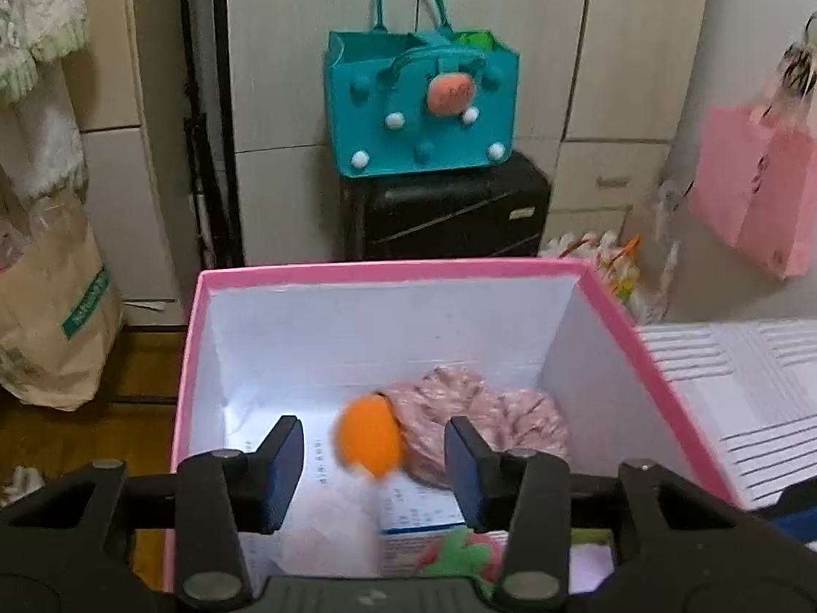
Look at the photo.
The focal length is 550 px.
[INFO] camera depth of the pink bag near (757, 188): 83 cm
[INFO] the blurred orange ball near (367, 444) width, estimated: 4 cm
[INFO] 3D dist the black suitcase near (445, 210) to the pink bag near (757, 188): 63 cm
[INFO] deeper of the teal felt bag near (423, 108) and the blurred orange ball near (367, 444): The teal felt bag
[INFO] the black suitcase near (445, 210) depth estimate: 86 cm
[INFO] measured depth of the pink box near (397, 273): 27 cm
